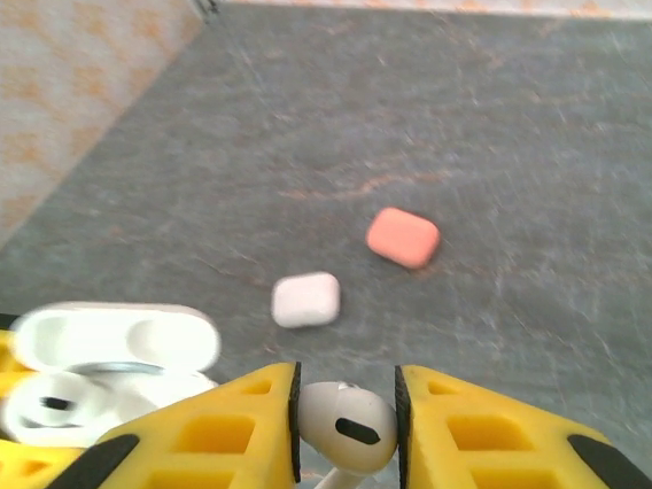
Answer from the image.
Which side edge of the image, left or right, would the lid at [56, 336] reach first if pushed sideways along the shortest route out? Left
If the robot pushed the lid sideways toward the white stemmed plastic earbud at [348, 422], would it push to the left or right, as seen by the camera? Right
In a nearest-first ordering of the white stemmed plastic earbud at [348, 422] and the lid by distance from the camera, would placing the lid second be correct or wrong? Correct
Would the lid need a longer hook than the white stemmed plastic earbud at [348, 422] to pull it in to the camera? Yes
